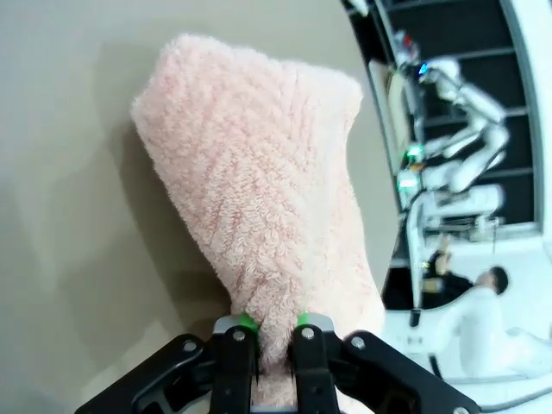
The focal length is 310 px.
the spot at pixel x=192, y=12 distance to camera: 18.6 cm
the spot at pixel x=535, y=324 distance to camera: 243.7 cm
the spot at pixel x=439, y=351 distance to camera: 60.5 cm
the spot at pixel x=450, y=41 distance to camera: 331.0 cm
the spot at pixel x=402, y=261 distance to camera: 191.7 cm
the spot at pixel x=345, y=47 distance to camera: 55.7 cm
